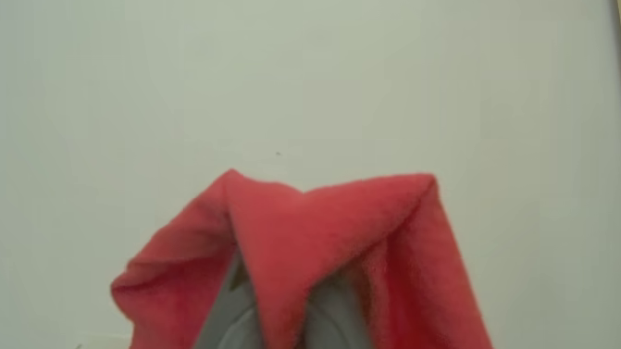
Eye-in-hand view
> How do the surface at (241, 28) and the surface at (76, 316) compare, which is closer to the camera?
The surface at (76, 316).
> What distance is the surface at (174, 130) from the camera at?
50.2 cm.
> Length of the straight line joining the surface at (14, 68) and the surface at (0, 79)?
1.7 cm.
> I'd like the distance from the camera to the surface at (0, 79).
45.2 cm.
